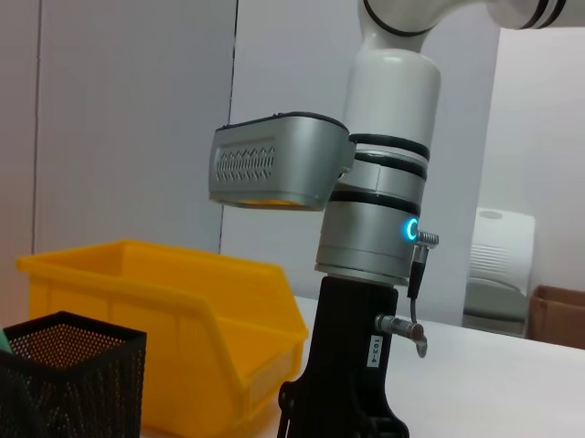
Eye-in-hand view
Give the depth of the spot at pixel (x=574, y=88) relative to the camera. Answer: about 2743 millimetres
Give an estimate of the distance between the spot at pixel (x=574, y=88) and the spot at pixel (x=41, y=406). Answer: about 2984 millimetres
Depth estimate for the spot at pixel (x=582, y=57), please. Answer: about 2720 millimetres
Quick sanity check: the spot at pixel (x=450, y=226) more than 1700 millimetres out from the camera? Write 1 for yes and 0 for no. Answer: 0
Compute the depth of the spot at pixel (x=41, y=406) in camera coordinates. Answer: about 297 millimetres
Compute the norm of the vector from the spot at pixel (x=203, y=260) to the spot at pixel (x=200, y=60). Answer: about 384 millimetres
